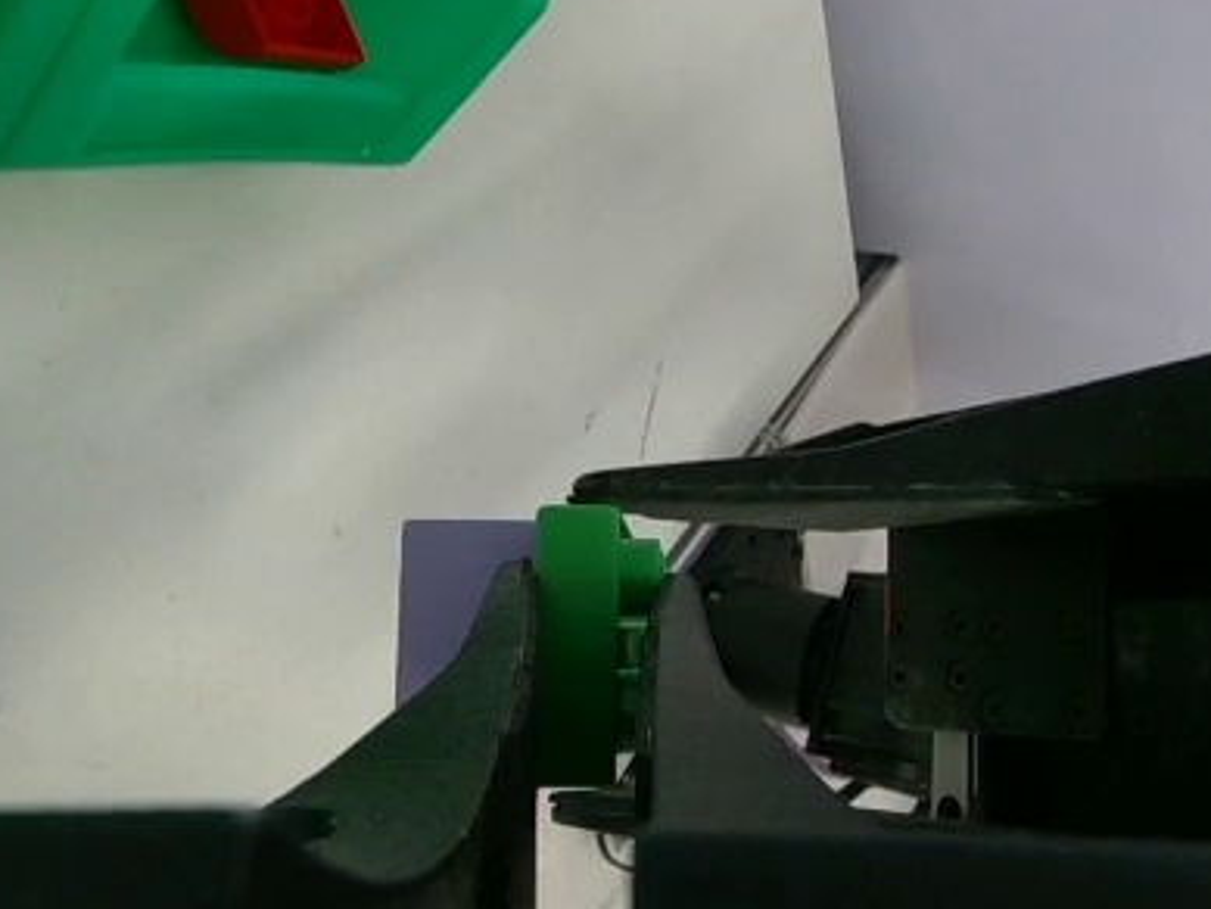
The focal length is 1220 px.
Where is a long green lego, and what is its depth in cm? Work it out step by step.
Pixel: (589, 649)
Edge pixels: (537, 645), (642, 645)
Span in the image = 642 - 537 = 105 px
Real span ≈ 1.0 cm
Depth = focal length · real span / span in the image = 1220 · 1.0 / 105 = 11.6 cm
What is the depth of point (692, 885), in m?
0.033
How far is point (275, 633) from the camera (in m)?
0.354
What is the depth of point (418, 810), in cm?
7.8
